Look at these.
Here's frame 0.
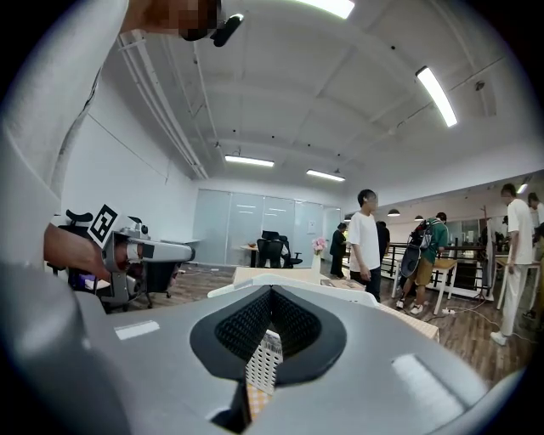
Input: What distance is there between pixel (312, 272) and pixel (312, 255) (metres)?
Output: It comes to 3.42 m.
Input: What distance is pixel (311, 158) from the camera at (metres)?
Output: Roughly 3.69 m from the viewpoint.
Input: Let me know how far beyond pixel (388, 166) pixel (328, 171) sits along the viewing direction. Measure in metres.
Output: 1.48 m farther.
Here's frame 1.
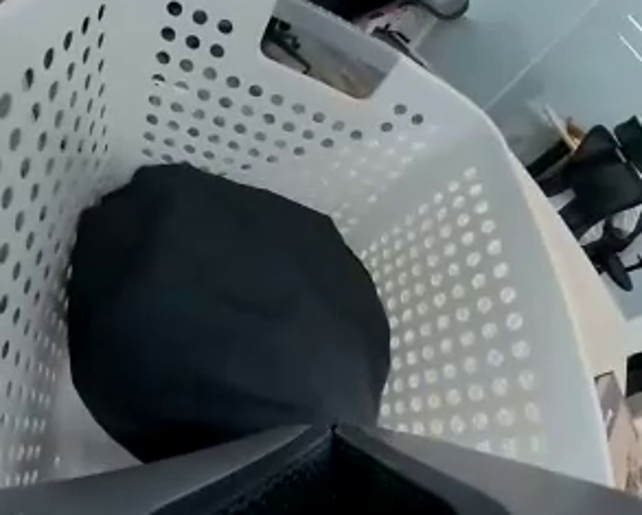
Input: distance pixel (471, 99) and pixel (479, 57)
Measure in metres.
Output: Best guess: 0.44 m.
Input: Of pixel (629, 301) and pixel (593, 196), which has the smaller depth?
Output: Pixel (593, 196), by the look of it.
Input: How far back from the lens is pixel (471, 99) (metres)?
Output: 3.10 m, roughly.
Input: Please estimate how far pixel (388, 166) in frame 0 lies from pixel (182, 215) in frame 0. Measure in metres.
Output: Roughly 5.89 m in a straight line.
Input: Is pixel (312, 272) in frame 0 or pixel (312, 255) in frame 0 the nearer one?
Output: pixel (312, 272) in frame 0
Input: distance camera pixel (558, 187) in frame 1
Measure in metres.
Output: Maybe 1.70 m.
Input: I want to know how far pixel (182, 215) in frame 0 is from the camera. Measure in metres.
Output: 3.08 m, roughly.
